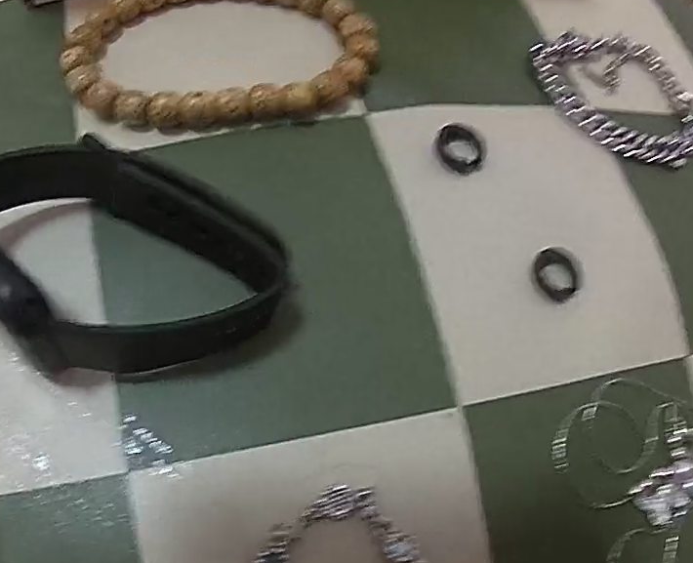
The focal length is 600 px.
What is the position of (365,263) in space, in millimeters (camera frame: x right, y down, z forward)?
(5, -4, 145)

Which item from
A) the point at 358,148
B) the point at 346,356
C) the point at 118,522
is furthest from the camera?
the point at 358,148

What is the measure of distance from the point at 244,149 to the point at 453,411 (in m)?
0.082

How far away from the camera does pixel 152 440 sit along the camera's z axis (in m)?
0.121

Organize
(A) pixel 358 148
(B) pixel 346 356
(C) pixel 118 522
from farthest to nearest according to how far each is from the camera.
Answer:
1. (A) pixel 358 148
2. (B) pixel 346 356
3. (C) pixel 118 522

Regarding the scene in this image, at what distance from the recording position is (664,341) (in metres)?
0.154

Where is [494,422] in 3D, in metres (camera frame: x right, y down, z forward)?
(0.036, 0.031, 0.136)

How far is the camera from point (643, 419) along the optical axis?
14.4 centimetres

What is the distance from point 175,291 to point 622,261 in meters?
0.122

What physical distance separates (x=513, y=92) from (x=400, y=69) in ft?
0.117

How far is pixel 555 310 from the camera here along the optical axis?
15.0 centimetres

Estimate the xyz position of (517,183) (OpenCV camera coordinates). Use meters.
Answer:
(0.048, -0.028, 0.163)

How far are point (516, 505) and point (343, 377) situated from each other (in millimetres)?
51

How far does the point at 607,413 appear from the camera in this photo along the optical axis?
143mm

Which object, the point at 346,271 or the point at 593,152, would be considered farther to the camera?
the point at 593,152

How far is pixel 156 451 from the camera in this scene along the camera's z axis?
120mm

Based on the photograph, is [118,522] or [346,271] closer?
[118,522]

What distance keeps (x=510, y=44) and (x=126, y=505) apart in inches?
7.04

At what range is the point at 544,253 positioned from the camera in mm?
153

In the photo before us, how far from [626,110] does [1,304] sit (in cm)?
19.3

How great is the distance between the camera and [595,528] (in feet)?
0.430

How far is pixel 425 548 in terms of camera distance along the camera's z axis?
0.123 meters

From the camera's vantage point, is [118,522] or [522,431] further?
[522,431]
